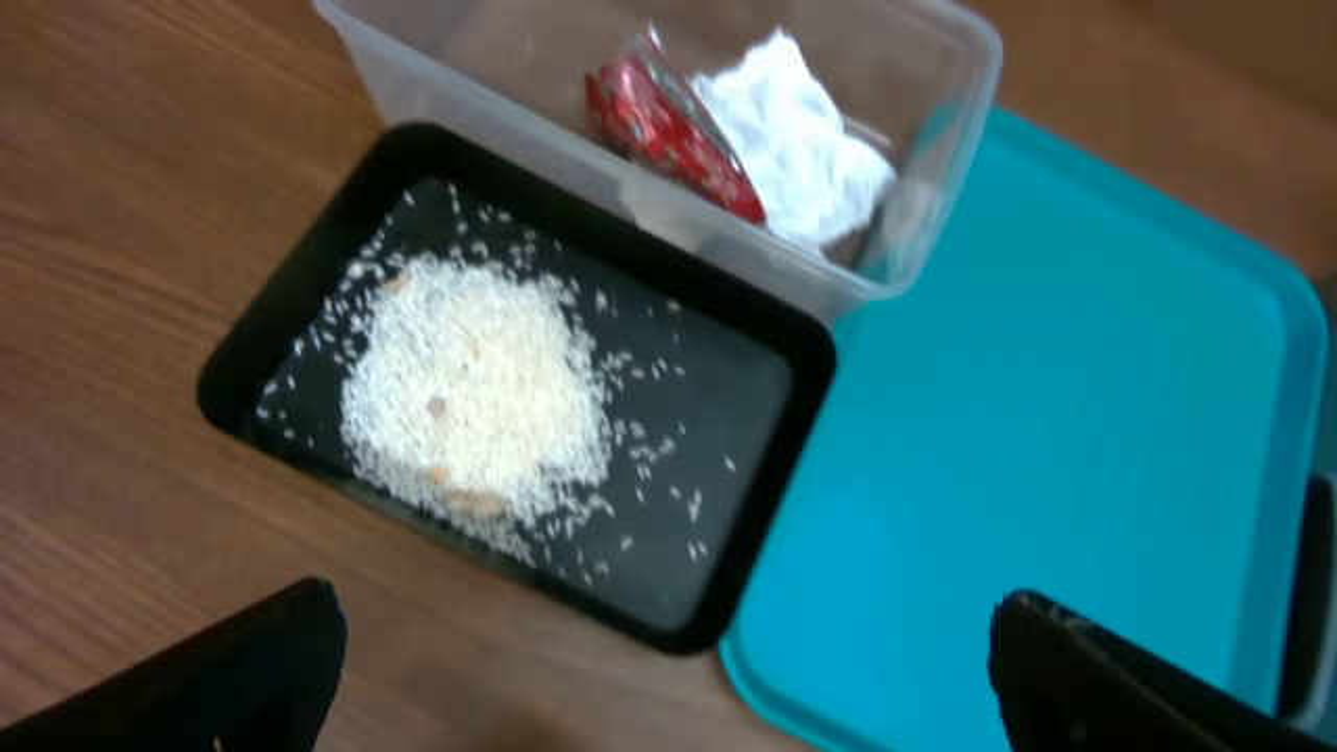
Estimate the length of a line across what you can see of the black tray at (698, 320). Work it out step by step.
True size ≈ 28.6 cm
Edges: (289, 257), (776, 506)
Size in the image = √((776 − 289)² + (506 − 257)²) = 547 px
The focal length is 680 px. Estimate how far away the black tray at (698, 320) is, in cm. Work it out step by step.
Distance from the camera = focal length × true size / size in the image = 680 × 28.6 / 547 = 35.6 cm
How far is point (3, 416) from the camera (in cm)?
32.5
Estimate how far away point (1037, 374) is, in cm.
42.3
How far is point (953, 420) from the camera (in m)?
0.404
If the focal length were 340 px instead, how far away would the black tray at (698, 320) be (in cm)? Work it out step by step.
Distance from the camera = focal length × true size / size in the image = 340 × 28.6 / 547 = 17.8 cm
